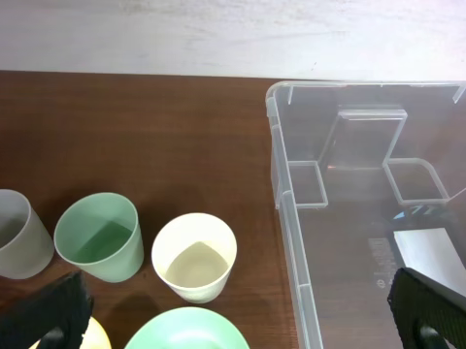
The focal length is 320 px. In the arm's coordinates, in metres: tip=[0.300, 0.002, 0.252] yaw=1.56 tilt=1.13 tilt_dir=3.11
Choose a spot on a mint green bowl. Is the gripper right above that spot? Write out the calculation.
Mint green bowl: pixel (189, 328)
Where the gripper would land: below the picture
Gap right in the picture ≈ -0.042 m
Gap up in the picture ≈ 0.041 m
Picture right, in the arm's axes = (cos(yaw), sin(yaw)) = (cos(1.56), sin(1.56)) = (0.011, 1.000)
Picture up, in the arm's axes = (-sin(yaw), cos(yaw)) = (-1.000, 0.011)
Move = gap right * picture right + gap up * picture up = -0.042 * (0.011, 1.000) + 0.041 * (-1.000, 0.011) = (-0.041, -0.042) m
New position = tip + move = (0.300, 0.002) + (-0.041, -0.042) = (0.259, -0.040) m
Distance to move = sqrt((-0.041)^2 + (-0.042)^2) = 0.059 m
Lined up (within 0.02 m)? 0.059 >= 0.02, so no
